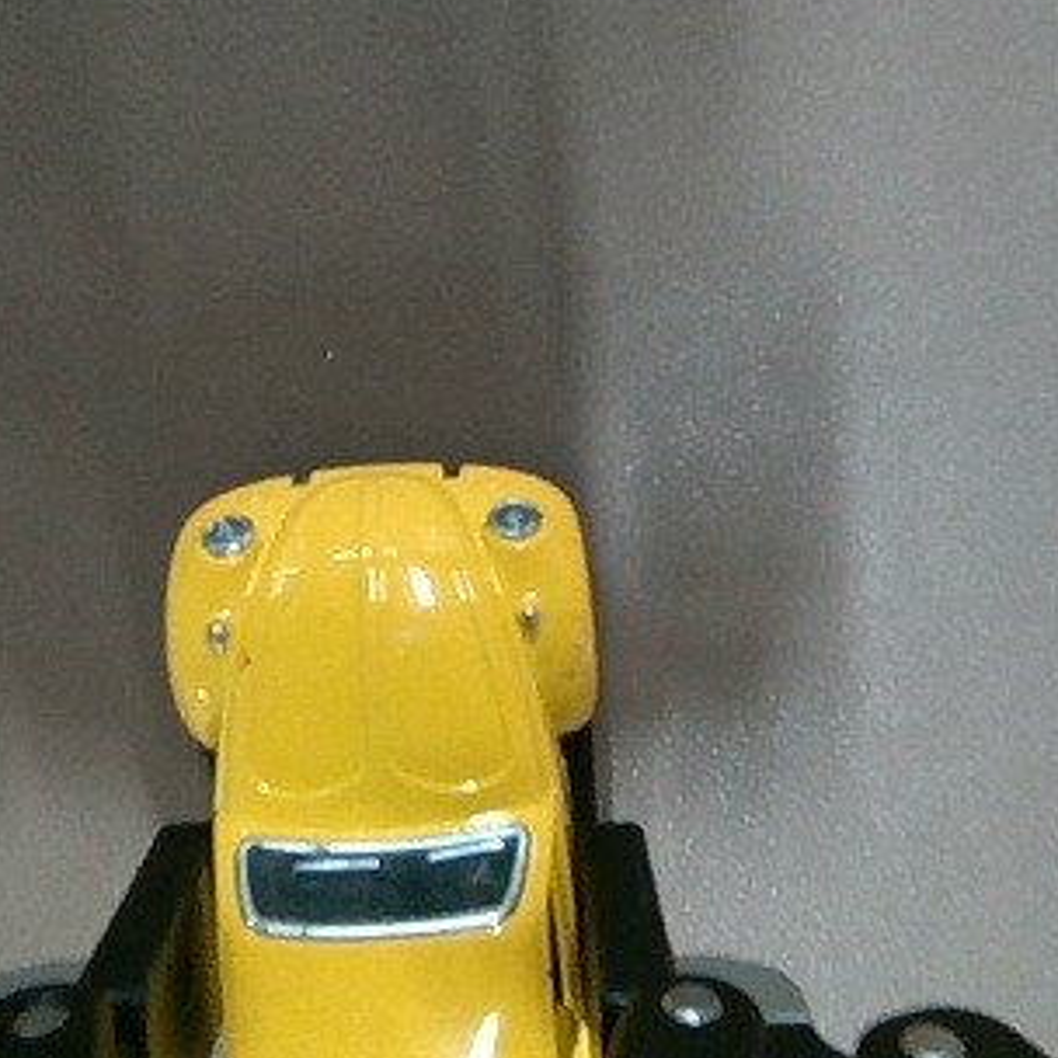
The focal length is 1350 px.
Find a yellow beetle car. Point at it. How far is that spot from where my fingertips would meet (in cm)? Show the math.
Where the fingertips would meet: at (403, 885), depth ≈ 16.4 cm
Yellow beetle car: at (381, 624), depth ≈ 13.3 cm
Ahead = object depth - fingertip depth = 13.3 - 16.4 = -3.1 cm
Right of the fingertips ≈ 0.0 cm
Down from the fingertips ≈ -3.7 cm
Distance = sqrt(ahead^2 + right^2 + down^2) = sqrt((-3.1)^2 + 0.0^2 + (-3.7)^2) = 4.8 cm
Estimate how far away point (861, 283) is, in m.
0.159
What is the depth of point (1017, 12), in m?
0.154
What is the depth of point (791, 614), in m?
0.165
